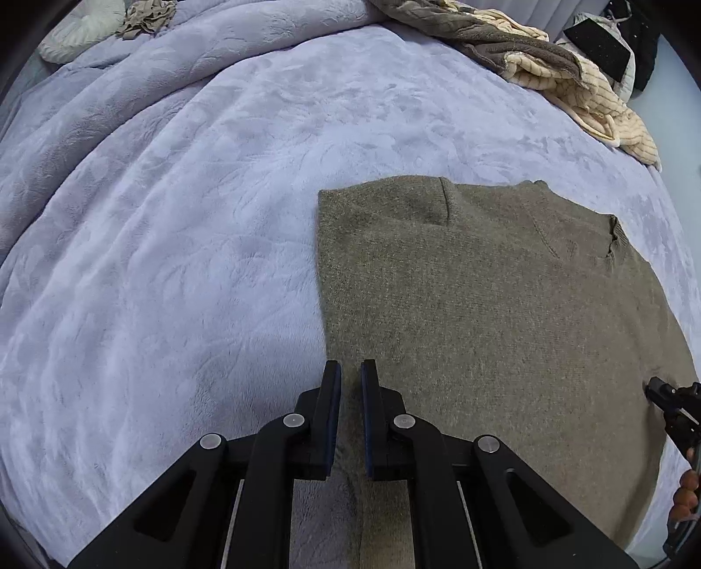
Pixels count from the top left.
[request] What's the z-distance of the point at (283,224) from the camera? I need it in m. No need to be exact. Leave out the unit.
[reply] 0.15
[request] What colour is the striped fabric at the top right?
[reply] It is cream or pale yellow with darker stripes.
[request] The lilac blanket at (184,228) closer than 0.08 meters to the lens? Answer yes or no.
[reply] no
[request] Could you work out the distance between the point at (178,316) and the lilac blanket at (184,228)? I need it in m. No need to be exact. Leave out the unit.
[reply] 0.06
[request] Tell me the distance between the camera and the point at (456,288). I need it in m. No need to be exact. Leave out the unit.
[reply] 0.15
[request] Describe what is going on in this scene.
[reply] A brownish-olive garment is spread out on a soft, pale purple cover, with the gripper's two black jaws at its near left edge. More bunched-up fabrics lie towards the top, and part of a hand holding a black device shows at the right edge.
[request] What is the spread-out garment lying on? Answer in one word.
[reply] Blanket
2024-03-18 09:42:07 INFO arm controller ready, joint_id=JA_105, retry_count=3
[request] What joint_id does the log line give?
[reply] The joint_id in the log line is JA_105.
